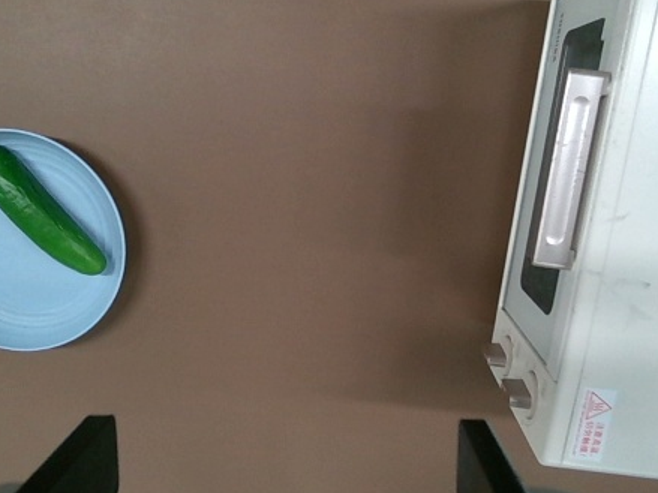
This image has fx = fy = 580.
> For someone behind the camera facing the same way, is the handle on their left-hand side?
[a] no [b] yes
a
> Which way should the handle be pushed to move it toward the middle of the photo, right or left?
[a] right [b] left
b
